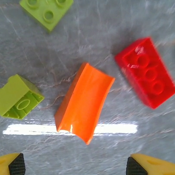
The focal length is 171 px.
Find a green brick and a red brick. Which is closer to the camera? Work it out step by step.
Green brick: pixel (16, 98), depth ≈ 13.3 cm
Red brick: pixel (146, 72), depth ≈ 16.3 cm
Depths: 13.3 < 16.3
Answer: green brick
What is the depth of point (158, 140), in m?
0.207
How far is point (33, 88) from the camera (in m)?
0.148
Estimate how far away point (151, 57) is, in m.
0.160
